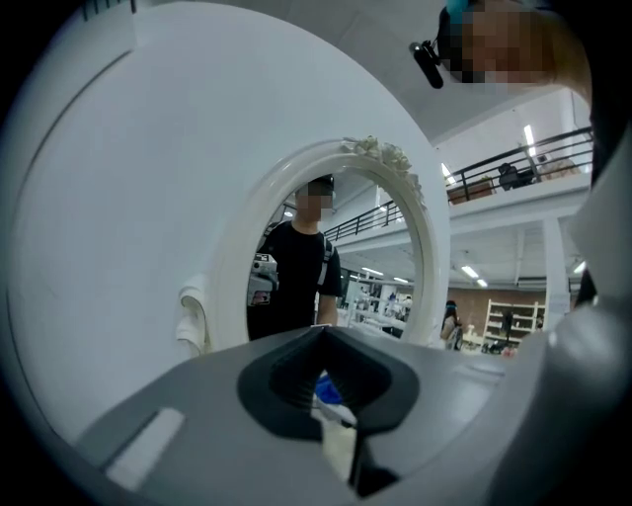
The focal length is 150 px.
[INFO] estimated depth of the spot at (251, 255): 7.6 in
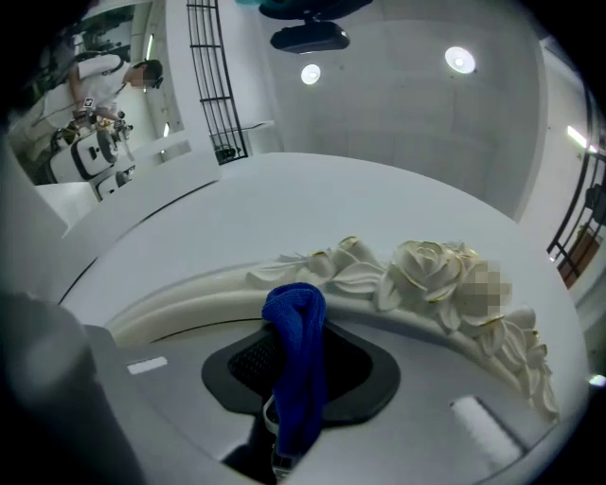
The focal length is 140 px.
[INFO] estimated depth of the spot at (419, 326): 2.9 in
